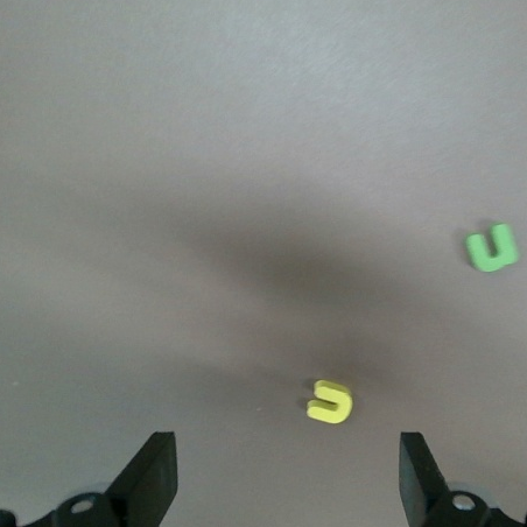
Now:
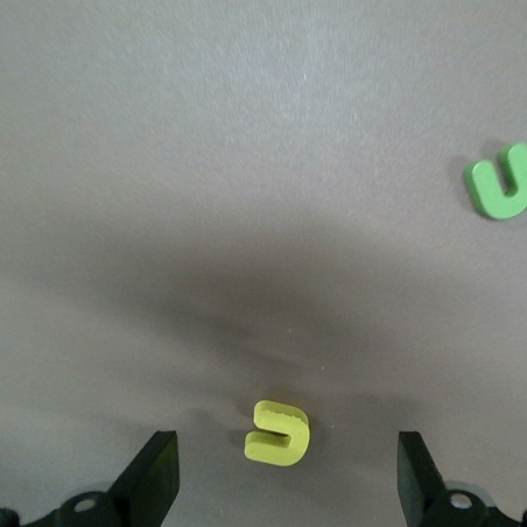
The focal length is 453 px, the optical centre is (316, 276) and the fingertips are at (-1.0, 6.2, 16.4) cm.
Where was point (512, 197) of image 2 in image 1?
[495, 258]
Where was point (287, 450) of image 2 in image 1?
[335, 413]
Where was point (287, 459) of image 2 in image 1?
[335, 419]
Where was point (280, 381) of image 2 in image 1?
[334, 368]
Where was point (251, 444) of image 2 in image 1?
[311, 408]
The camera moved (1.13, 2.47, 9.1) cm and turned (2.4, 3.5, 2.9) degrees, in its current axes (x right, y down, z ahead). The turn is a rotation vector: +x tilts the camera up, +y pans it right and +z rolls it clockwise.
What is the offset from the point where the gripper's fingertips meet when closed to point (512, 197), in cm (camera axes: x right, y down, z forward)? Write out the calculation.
Same point in image 1: (495, 258)
Lens distortion: small
Without the rotation = (495, 258) rotated by (-2.4, -3.5, -2.9) degrees = (463, 269)
Shift in y = 269 - 197 = 72 px
Pixels from centre = 269 - 276 = -7 px
Depth = (focal length * move down - pixels from centre * move ahead) / shift = (453 * 2.47 - (-7) * 9.1) / 72 = (1118.91 - (-63.7)) / 72 = 1182.61 / 72 = 16.4 cm
Right of the camera = (x - centre x) * depth / focal length = (512 - 316) * 16.4 / 453 = 7.1 cm
Down from the camera = (y - centre y) * depth / focal length = (197 - 276) * 16.4 / 453 = -2.9 cm
From the fingertips = (right, down, depth) - fingertips = (7.1, -2.9, 16.4) - (-1.0, 6.2, 16.4) = (8.1, -9.1, 0.0) cm
Would the fingertips close on that exact spot? no
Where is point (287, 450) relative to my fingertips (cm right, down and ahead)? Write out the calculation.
Same point in image 1: (335, 413)
Lens distortion: small
Without the rotation = (335, 413) rotated by (-2.4, -3.5, -2.9) degrees = (315, 433)
Shift in x = 315 - 287 = 28 px
Pixels from centre = 315 - 316 = -1 px
Depth = (focal length * move right - pixels from centre * move ahead) / shift = (453 * 1.13 - (-1) * 9.1) / 28 = (511.89 - (-9.1)) / 28 = 520.99 / 28 = 18.6 cm
Right of the camera = (x - centre x) * depth / focal length = (287 - 316) * 18.6 / 453 = -1.2 cm
Down from the camera = (y - centre y) * depth / focal length = (450 - 276) * 18.6 / 453 = 7.1 cm
From the fingertips = (right, down, depth) - fingertips = (-1.2, 7.1, 18.6) - (-1.0, 6.2, 16.4) = (-0.2, 0.9, 2.2) cm
Would the fingertips close on that exact spot? no
